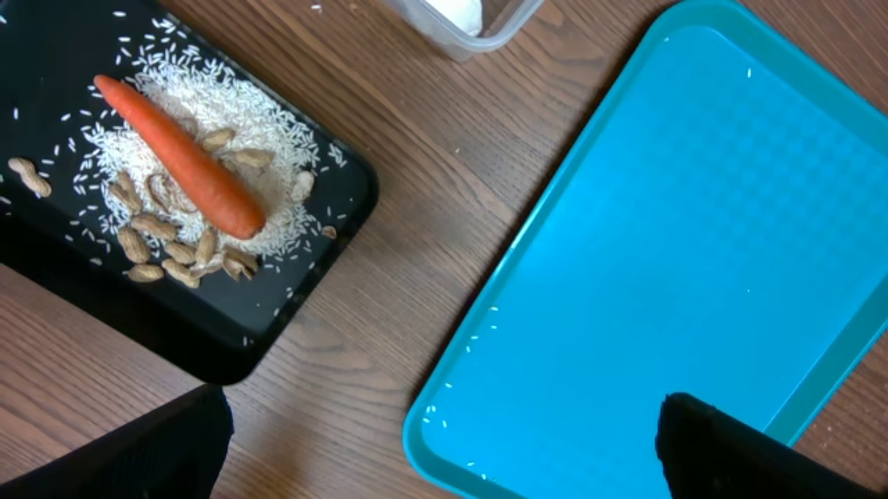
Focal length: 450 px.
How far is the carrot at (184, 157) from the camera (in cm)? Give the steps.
True span ≈ 13.1 cm
Edges: (114, 79), (254, 235)
Apparent span = √((254 − 114)² + (235 − 79)²) = 210 px
Depth = focal length × true span ÷ apparent span = 450 × 13.1 ÷ 210 = 28.1 cm
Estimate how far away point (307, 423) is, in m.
0.355
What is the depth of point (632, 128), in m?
0.324
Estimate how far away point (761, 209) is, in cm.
34.5
